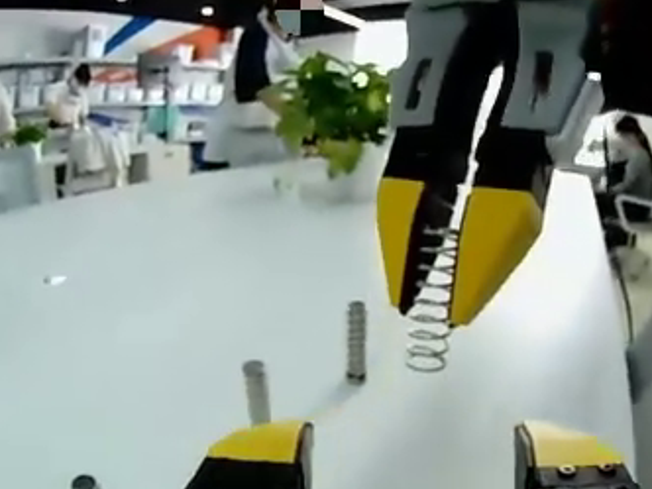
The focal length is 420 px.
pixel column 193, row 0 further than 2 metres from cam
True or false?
True
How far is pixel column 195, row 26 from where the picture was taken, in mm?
About 4853 millimetres
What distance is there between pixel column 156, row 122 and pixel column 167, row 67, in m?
About 0.635 metres
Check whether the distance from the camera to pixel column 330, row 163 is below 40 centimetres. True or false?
False
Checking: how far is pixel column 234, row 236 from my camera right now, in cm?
About 64.3 centimetres
